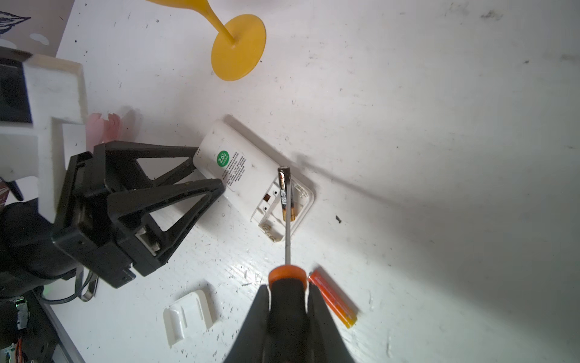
distance from camera to pixel (218, 163)? Report lengths in inches.
7.8

Along the viewing direction, how far away is pixel (243, 328)? Report lengths in inches.
2.3

Pixel (419, 152) is how far from the camera? Report lengths in inches.
5.9

How far is pixel (392, 282) to pixel (251, 211)? Report lengths in inches.
4.7

